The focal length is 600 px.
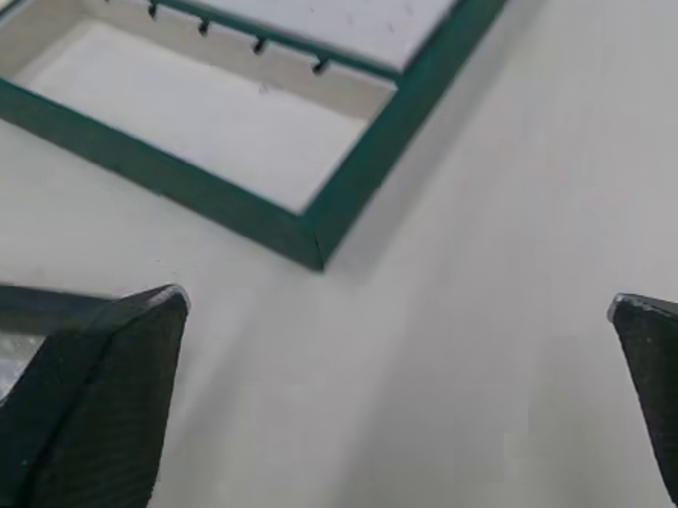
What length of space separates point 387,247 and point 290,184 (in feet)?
0.113

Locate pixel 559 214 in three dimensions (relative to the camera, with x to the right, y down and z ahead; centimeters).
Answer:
(5.9, -1.0, 15.9)

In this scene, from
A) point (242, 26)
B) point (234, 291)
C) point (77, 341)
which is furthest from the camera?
point (242, 26)

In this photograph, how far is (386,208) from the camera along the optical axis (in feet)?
0.550

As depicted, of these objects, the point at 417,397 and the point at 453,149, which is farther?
the point at 453,149

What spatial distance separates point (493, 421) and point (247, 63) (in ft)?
0.437

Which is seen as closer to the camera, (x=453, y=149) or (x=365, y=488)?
(x=365, y=488)

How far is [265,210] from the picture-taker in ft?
0.506

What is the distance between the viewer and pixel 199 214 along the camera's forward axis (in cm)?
17.4

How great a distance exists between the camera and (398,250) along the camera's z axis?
160mm

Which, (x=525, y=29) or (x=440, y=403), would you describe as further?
(x=525, y=29)

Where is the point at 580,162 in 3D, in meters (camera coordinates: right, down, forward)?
(0.069, -0.026, 0.168)

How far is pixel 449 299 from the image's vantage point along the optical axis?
15.1 centimetres

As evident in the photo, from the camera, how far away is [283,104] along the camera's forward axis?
0.186 m

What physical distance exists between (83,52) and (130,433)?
6.94 inches

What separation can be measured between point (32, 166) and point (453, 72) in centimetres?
13.7

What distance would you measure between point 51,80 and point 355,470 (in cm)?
16.9

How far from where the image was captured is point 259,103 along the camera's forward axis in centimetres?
18.8

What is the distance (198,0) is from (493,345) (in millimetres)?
144

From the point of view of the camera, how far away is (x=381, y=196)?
17.0 centimetres

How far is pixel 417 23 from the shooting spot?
17.5 cm

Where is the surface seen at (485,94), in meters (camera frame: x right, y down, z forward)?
(0.046, -0.050, 0.186)

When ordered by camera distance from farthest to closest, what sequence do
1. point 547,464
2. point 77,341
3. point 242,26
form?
point 242,26 → point 547,464 → point 77,341
